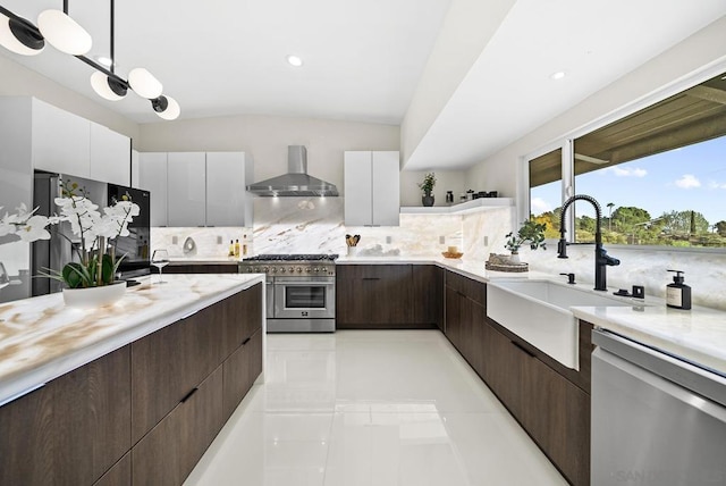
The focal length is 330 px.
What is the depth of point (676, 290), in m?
1.382
